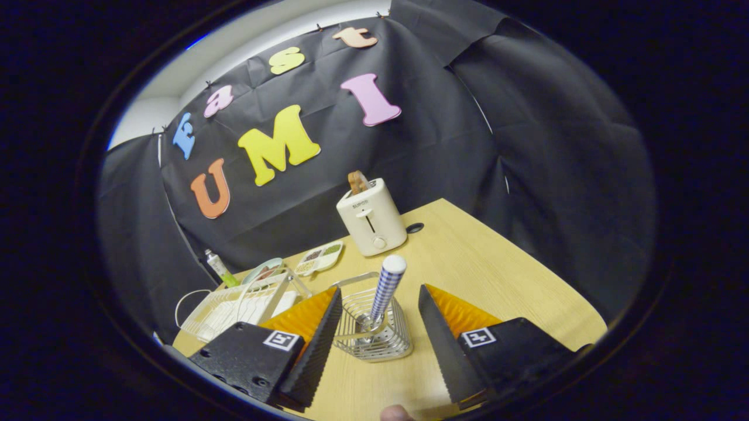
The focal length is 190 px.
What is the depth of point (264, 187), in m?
0.678
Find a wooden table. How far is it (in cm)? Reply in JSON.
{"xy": [497, 275], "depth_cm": 20.9}
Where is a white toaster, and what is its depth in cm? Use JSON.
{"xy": [370, 217], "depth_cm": 39.2}
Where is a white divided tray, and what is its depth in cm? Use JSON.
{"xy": [319, 258], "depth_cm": 51.5}
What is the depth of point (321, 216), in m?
0.725
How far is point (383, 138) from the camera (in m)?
0.658
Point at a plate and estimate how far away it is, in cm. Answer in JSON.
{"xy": [264, 271], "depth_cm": 59.0}
